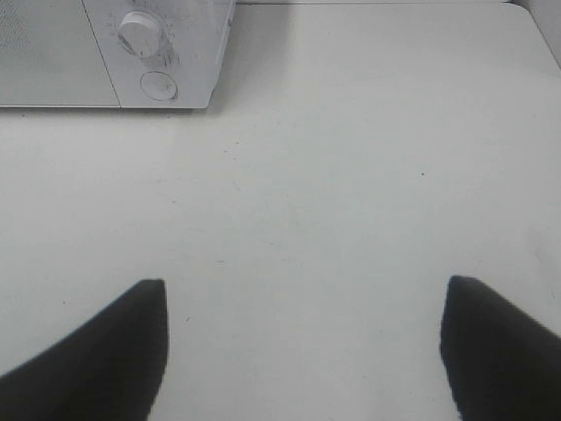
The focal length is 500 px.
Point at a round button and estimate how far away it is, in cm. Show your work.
Location: (160, 85)
Endpoints: (141, 86), (176, 86)
Span in the image = 176 - 141 = 35 px
Real span ≈ 3.6 cm
Distance from the camera = focal length * real span / span in the image = 500 * 3.6 / 35 = 51.4 cm
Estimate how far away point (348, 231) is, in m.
0.445
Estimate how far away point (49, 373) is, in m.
0.076
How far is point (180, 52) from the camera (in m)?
0.482
